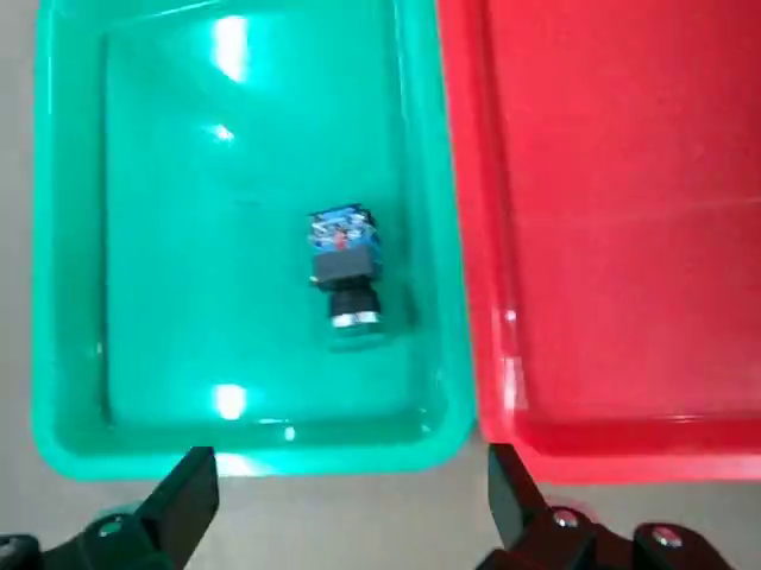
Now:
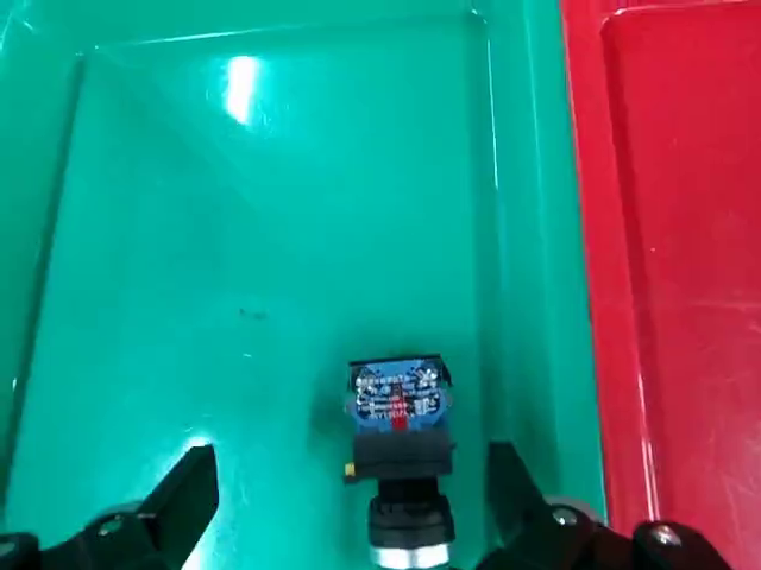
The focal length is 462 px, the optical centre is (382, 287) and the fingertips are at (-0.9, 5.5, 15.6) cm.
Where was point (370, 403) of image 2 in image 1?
[322, 237]
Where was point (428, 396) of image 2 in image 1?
[356, 228]
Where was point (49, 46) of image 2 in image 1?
[80, 28]
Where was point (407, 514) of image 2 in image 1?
[350, 296]
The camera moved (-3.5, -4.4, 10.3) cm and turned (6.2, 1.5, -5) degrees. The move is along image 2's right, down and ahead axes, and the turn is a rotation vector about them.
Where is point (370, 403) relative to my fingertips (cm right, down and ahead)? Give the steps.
Match in image 1: (322, 237)
Lens distortion: small
Without the rotation = (322, 237) rotated by (-6.2, -1.5, 5) degrees = (312, 281)
Shift in y = 281 − 403 = -122 px
Pixels from centre = 281 − 287 = -6 px
Depth = (focal length × move down − pixels from centre × move ahead) ÷ shift = (462 × (-4.4) − (-6) × 10.3) ÷ (-122) = (-2032.8 − (-61.8)) ÷ (-122) = -1971 ÷ (-122) = 16.2 cm
Right of the camera = (x − centre x) × depth ÷ focal length = (370 − 382) × 16.2 ÷ 462 = -0.4 cm
Down from the camera = (y − centre y) × depth ÷ focal length = (403 − 287) × 16.2 ÷ 462 = 4.1 cm
From the fingertips = (right, down, depth) − fingertips = (-0.4, 4.1, 16.2) − (-0.9, 5.5, 15.6) = (0.5, -1.4, 0.6) cm
Is that point where the fingertips would close? maybe
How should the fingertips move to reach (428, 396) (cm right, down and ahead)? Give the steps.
Match in image 1: (356, 228)
Lens distortion: small
Without the rotation = (356, 228) rotated by (-6.2, -1.5, 5) degrees = (347, 276)
Shift in y = 276 − 396 = -120 px
Pixels from centre = 276 − 287 = -11 px
Depth = (focal length × move down − pixels from centre × move ahead) ÷ shift = (462 × (-4.4) − (-11) × 10.3) ÷ (-120) = (-2032.8 − (-113.3)) ÷ (-120) = -1919.5 ÷ (-120) = 16.0 cm
Right of the camera = (x − centre x) × depth ÷ focal length = (428 − 382) × 16.0 ÷ 462 = 1.6 cm
Down from the camera = (y − centre y) × depth ÷ focal length = (396 − 287) × 16.0 ÷ 462 = 3.8 cm
From the fingertips = (right, down, depth) − fingertips = (1.6, 3.8, 16.0) − (-0.9, 5.5, 15.6) = (2.5, -1.7, 0.4) cm
Is that point where the fingertips would close? maybe
